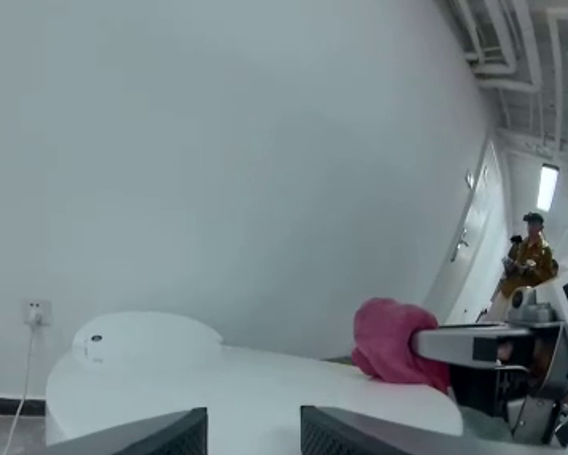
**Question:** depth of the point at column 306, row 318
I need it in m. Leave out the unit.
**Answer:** 1.044

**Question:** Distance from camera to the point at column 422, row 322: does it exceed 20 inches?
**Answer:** No.

